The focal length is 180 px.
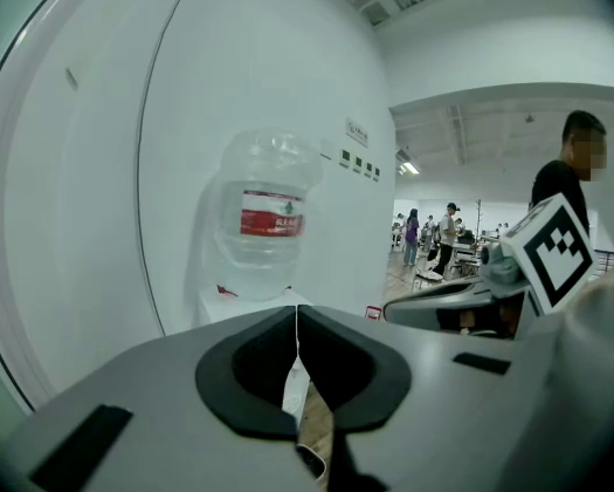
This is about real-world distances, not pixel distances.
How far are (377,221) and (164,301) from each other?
1.27m

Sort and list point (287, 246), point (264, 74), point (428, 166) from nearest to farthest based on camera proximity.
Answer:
point (287, 246) → point (264, 74) → point (428, 166)

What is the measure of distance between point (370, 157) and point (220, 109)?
95.9cm

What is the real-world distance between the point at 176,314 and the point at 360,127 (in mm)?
1321

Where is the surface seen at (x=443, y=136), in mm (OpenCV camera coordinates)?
(3233, -2426, 3069)

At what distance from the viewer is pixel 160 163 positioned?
0.36 m

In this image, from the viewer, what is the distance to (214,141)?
440 mm

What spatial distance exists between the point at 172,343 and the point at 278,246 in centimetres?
34.6

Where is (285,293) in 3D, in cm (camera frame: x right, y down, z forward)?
(-6.3, 14.5, 53.1)

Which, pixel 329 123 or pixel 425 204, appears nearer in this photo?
pixel 329 123

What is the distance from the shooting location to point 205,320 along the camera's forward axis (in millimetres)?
442

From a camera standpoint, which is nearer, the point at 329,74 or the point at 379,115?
the point at 329,74

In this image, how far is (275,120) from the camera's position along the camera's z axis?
0.56 metres

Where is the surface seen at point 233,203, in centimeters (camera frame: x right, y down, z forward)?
(-16.2, -9.2, 36.0)

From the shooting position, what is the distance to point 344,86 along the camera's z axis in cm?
78.9

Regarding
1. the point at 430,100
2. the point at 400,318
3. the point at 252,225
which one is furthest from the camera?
the point at 430,100

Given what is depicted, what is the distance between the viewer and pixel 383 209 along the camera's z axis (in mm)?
1275

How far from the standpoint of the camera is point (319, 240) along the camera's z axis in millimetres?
846

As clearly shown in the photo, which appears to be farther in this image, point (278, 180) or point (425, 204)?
point (425, 204)

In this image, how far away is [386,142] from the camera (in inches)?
47.91

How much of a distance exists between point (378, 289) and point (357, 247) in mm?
585

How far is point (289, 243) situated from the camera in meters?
0.42

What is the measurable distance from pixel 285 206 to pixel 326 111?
683 millimetres
